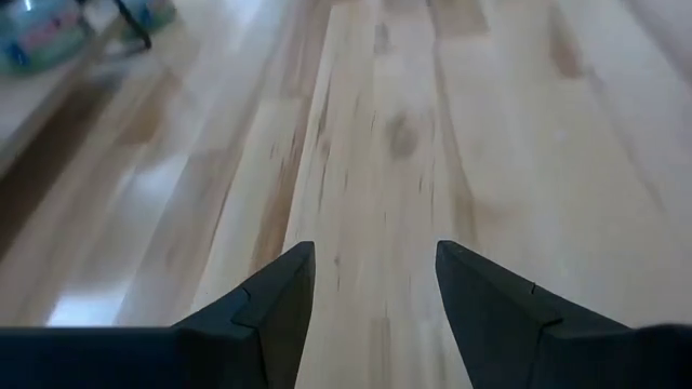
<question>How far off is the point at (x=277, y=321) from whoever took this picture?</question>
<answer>Seen from the camera, the point at (x=277, y=321) lies at a depth of 0.066 m.</answer>
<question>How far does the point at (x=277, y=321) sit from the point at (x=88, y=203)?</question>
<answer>The 3D distance between the point at (x=88, y=203) and the point at (x=277, y=321) comes to 0.247 m.</answer>
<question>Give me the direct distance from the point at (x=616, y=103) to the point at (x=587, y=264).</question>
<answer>A string stretched from the point at (x=616, y=103) to the point at (x=587, y=264) would measure 0.106 m.</answer>
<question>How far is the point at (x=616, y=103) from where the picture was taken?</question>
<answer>The point at (x=616, y=103) has a depth from the camera of 0.194 m.</answer>
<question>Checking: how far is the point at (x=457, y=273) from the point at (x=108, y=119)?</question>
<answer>The 3D distance between the point at (x=457, y=273) and the point at (x=108, y=119) comes to 0.338 m.</answer>
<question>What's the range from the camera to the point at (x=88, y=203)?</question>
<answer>The z-distance from the camera to the point at (x=88, y=203) is 0.245 m.</answer>
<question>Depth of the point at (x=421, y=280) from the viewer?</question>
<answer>The z-distance from the camera to the point at (x=421, y=280) is 0.159 m.</answer>
